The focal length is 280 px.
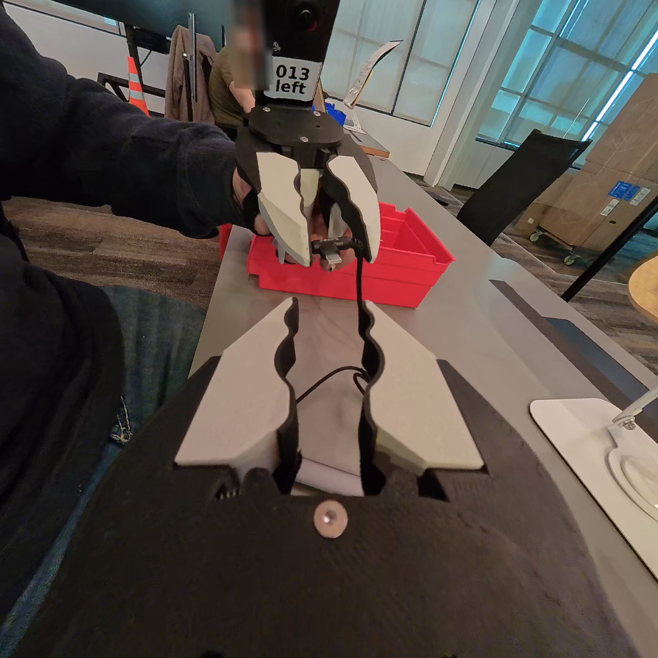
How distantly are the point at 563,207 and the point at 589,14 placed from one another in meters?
3.056

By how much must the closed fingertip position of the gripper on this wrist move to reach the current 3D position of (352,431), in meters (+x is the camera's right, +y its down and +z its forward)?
(0.024, 0.117, 0.125)

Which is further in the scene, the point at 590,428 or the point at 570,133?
the point at 570,133

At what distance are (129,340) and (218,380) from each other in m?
0.290

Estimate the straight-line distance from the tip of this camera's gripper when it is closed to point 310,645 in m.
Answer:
0.129

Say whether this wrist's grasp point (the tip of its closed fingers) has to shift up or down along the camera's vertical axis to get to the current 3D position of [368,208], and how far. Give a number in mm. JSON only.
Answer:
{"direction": "up", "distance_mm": 65}

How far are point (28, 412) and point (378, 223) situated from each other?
0.277 metres

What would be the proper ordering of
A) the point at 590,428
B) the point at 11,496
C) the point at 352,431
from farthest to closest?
the point at 590,428 > the point at 352,431 > the point at 11,496

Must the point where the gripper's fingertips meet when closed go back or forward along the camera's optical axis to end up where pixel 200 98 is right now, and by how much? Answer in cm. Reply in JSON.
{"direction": "forward", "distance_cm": 151.2}

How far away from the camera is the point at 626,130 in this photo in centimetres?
267.7

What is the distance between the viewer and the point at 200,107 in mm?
1676

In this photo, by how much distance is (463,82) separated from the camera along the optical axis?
4.198 m

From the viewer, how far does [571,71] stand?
4.196 meters

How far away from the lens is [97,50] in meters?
3.134

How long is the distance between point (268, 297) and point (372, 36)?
206.94 inches

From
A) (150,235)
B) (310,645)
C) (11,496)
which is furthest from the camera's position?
(150,235)

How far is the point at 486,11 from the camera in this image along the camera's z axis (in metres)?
3.721

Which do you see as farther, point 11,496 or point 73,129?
point 73,129

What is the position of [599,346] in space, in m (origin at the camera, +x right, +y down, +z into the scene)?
(0.514, 0.034, 0.523)

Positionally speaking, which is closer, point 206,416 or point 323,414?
point 206,416

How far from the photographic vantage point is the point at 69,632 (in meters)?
0.038

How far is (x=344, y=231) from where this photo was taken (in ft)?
0.707

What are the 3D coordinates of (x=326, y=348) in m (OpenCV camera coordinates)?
(-0.003, 0.025, 0.357)

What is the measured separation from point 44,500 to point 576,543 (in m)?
0.295

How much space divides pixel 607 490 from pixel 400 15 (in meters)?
5.556

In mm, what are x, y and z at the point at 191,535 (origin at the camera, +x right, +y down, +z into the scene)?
(-23, 35, 47)

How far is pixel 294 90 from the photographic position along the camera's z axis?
0.210 meters
